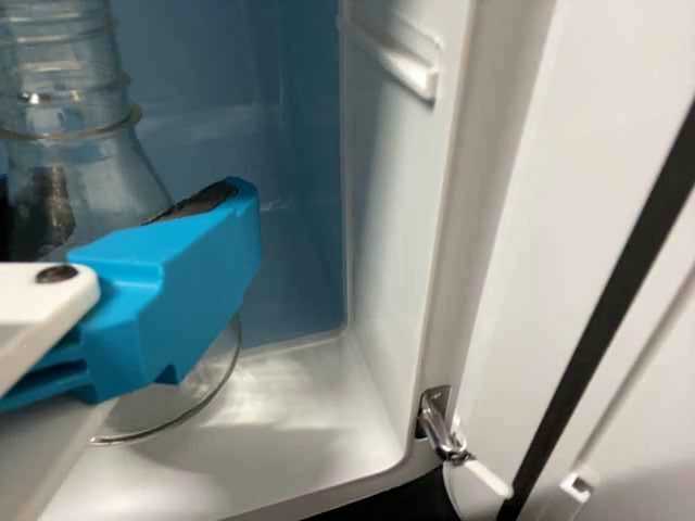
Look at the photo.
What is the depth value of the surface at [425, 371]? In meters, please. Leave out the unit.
0.177
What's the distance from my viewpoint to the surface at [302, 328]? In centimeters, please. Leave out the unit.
27.3
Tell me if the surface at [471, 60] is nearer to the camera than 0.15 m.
yes
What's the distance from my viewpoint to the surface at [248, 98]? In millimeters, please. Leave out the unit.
292
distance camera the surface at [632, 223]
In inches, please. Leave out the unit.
3.9
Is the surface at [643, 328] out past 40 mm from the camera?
yes
